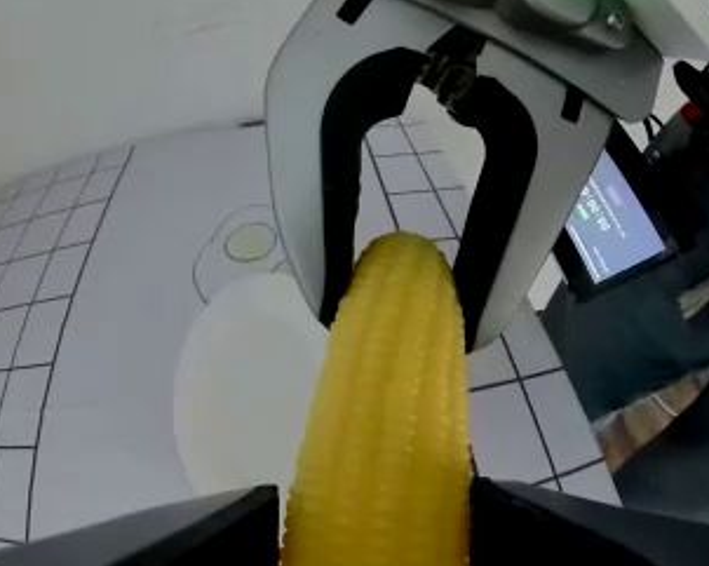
Q: Could you work out the distance between the spot at pixel 320,449 and the spot at pixel 259,292? In mm, please.
A: 185 mm
Q: how far is it the spot at pixel 555,400 to the spot at pixel 116,470
In mm, please.
A: 296 mm
Q: How far is the spot at pixel 320,449 from where the picture was taken? In mm, please.
A: 83 mm
Q: closer to camera: the spot at pixel 92,440 or the spot at pixel 557,104?
A: The spot at pixel 557,104
Q: In this picture, how far from the camera is the spot at pixel 555,400? In mm, please.
A: 212 mm
Q: Calculate the distance from the spot at pixel 221,196 to the spot at pixel 557,104. In mm, please.
A: 322 mm
